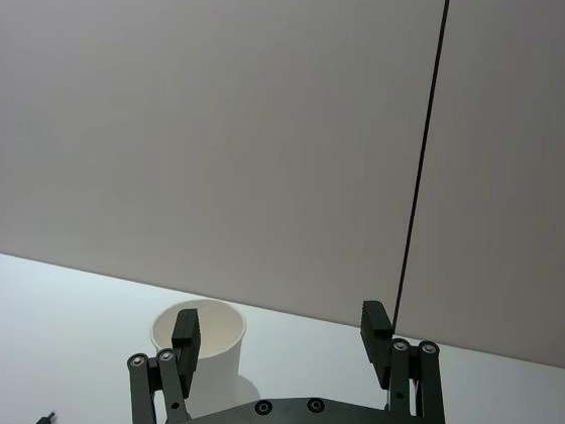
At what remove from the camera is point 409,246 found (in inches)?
19.77

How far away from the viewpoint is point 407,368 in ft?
0.45

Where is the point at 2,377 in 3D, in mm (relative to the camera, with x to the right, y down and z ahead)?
(-326, 192, 455)

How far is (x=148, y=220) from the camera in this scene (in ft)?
1.93

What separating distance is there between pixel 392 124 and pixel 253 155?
0.17 m

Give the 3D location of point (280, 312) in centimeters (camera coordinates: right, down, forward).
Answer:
(-0.3, 14.6, 58.5)

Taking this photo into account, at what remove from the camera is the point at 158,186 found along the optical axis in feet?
1.84

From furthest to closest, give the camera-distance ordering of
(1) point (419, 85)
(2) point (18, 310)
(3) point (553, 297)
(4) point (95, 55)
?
(2) point (18, 310)
(4) point (95, 55)
(3) point (553, 297)
(1) point (419, 85)

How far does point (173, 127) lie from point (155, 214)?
136 mm

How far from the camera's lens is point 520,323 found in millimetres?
498

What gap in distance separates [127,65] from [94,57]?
0.05 meters

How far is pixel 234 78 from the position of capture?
0.48 meters

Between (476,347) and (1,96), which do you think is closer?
(476,347)

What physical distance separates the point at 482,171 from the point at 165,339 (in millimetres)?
379

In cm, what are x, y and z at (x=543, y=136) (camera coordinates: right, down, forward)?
(27.2, -7.9, 41.6)

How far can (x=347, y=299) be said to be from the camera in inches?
21.61

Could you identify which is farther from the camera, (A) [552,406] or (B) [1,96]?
(B) [1,96]

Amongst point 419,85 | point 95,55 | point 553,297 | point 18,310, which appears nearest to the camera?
point 419,85

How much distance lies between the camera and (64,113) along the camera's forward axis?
1.817 ft

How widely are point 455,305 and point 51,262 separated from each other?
0.63 metres

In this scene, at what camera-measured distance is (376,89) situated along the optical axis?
1.448ft

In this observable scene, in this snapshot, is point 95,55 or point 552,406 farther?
point 95,55

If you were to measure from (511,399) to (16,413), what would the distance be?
1.784 feet
